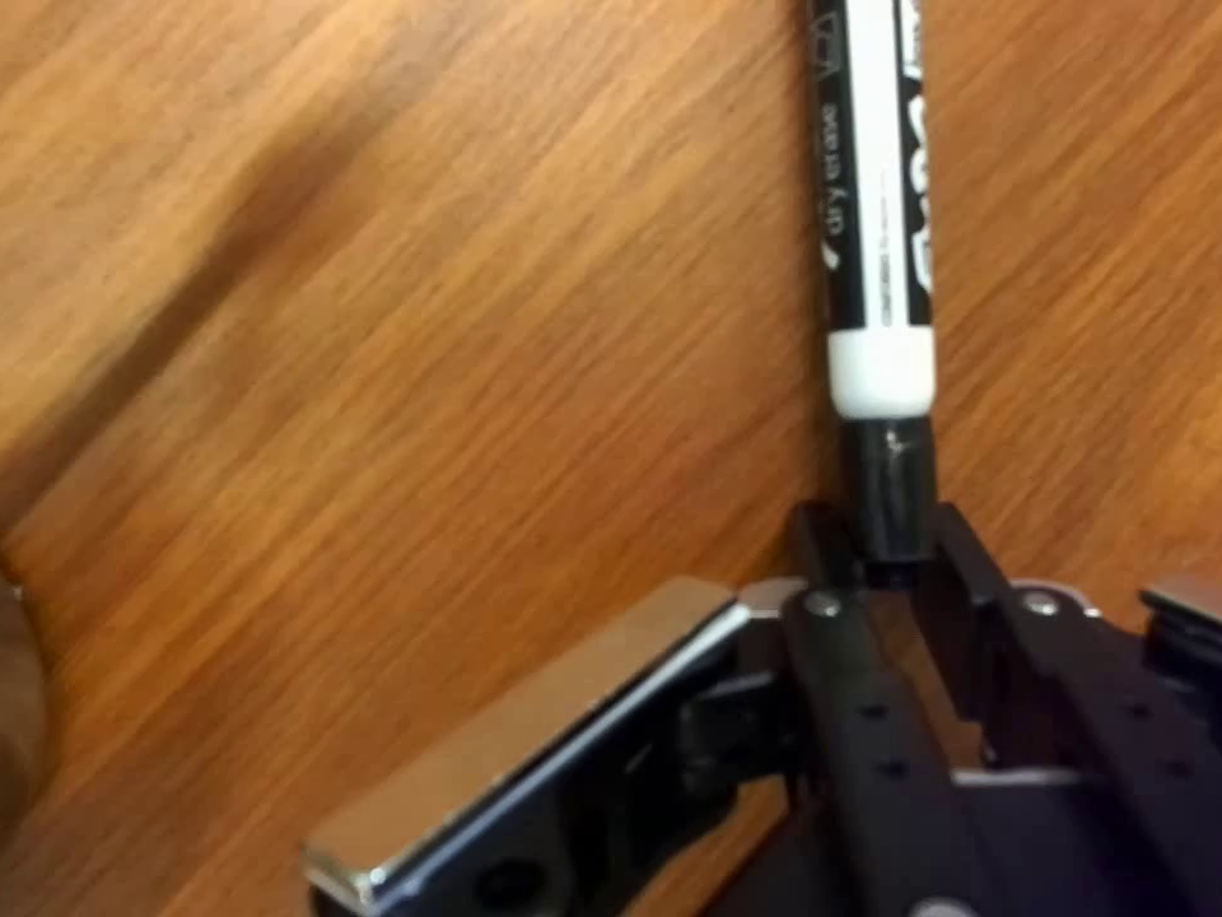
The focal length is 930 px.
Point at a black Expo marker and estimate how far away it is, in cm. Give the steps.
Location: (894, 475)
Edge pixels: (826, 282), (929, 278)
Apparent size = √((929 - 826)² + (282 - 278)²) = 103 px
Real size ≈ 1.7 cm
Distance from the camera = focal length × real size / apparent size = 930 × 1.7 / 103 = 15.3 cm
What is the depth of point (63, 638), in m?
0.156
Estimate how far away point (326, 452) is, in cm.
15.8
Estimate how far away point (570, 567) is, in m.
0.169
